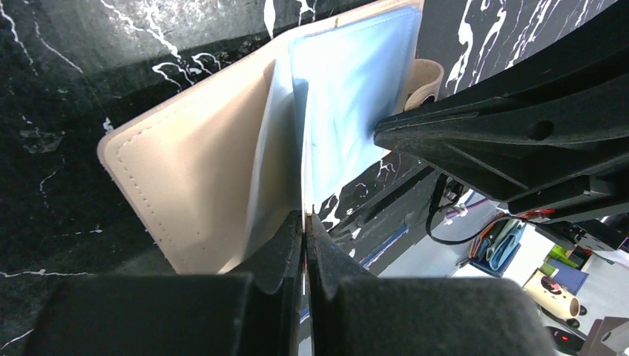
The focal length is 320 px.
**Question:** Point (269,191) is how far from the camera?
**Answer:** about 15.6 cm

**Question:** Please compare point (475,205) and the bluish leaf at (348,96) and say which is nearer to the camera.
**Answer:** the bluish leaf at (348,96)

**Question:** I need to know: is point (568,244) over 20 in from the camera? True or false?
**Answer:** false

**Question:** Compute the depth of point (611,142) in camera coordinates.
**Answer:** about 11.6 cm

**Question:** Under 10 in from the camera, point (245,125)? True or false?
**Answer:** true

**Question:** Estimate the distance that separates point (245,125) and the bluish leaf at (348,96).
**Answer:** about 5.7 cm

